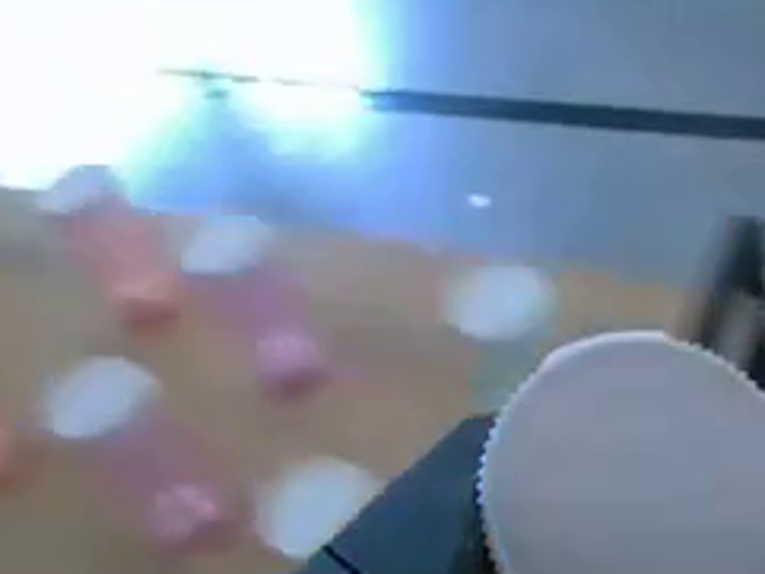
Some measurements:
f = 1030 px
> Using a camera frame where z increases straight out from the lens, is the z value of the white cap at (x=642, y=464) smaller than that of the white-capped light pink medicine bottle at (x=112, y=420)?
yes
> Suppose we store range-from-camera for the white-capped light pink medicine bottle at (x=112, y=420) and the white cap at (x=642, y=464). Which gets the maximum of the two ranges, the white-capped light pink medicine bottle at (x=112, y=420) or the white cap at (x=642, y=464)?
the white-capped light pink medicine bottle
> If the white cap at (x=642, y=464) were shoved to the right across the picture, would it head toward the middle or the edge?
the edge
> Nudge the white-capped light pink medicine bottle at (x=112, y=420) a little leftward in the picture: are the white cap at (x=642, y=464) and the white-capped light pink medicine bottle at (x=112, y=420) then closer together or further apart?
further apart
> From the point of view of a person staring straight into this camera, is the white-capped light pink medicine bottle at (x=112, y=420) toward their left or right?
right
